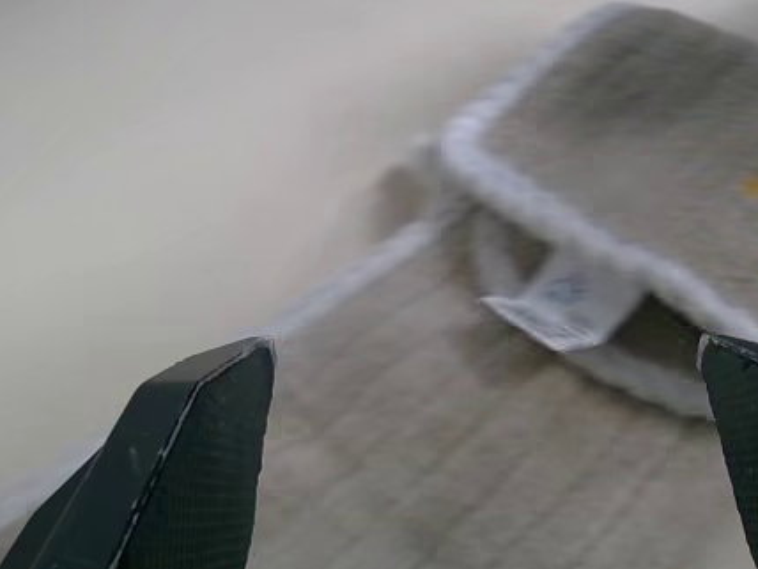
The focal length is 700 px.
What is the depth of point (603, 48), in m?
0.229
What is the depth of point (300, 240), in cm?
20.1
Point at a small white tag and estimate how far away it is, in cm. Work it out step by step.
Location: (574, 302)
Edges: (535, 339), (587, 261)
Apparent size = √((587 − 535)² + (339 − 261)²) = 94 px
Physical size ≈ 2.3 cm
Distance from the camera = focal length × physical size ÷ apparent size = 700 × 2.3 ÷ 94 = 17.1 cm
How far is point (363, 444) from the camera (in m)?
0.153
